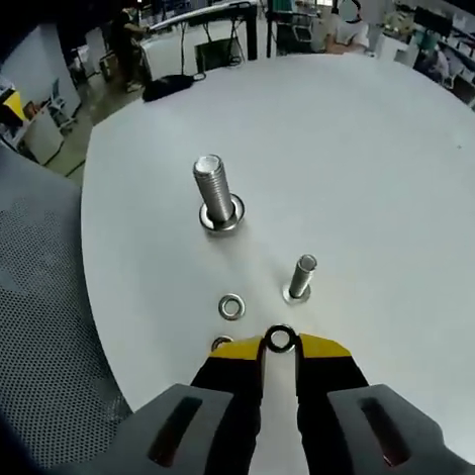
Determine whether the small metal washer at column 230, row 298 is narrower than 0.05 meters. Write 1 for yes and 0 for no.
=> 1
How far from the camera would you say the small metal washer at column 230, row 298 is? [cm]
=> ~15.5 centimeters
